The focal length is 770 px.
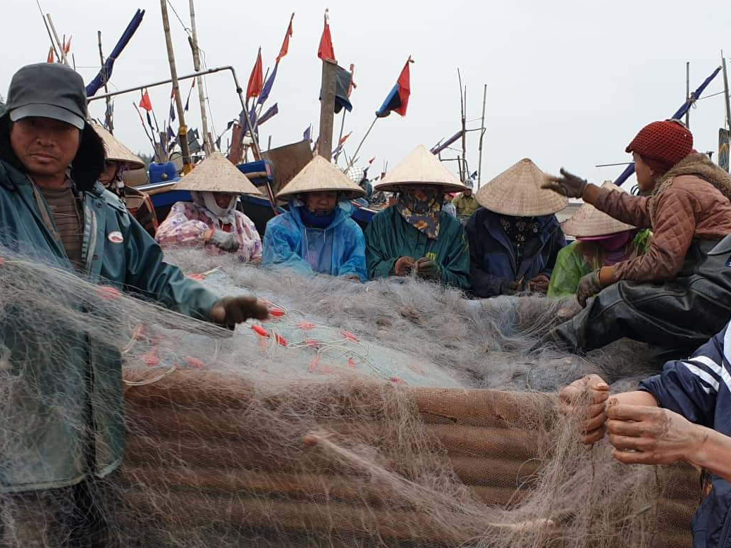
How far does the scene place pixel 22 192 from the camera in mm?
2535

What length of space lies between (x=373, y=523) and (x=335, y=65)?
6.14 metres

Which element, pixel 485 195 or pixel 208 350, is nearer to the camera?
pixel 208 350

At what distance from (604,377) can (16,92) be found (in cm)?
248

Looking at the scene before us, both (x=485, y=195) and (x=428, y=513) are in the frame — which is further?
(x=485, y=195)

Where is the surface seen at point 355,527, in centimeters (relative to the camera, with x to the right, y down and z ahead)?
(-3, 87, 255)

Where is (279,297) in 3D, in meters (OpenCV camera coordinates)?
(-0.42, 0.12, 3.77)

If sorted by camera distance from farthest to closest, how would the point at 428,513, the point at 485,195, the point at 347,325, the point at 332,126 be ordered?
the point at 332,126, the point at 485,195, the point at 347,325, the point at 428,513

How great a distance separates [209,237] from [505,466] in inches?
144

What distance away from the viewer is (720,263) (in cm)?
299

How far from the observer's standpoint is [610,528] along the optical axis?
2.03 meters

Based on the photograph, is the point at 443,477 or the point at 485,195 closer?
the point at 443,477

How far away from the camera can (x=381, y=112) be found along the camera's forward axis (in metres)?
9.32

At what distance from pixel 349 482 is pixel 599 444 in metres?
0.94

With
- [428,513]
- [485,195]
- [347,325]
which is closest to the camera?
[428,513]

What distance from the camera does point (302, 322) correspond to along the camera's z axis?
3249 millimetres

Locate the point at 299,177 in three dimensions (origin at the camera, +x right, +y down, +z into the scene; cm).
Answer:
(-46, -67, 556)

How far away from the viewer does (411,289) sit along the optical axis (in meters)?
4.19

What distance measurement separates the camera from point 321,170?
555 cm

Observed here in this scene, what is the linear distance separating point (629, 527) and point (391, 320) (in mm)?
1898

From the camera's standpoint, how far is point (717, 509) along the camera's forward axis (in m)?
1.51

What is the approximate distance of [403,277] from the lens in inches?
191

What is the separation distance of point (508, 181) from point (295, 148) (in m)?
4.55
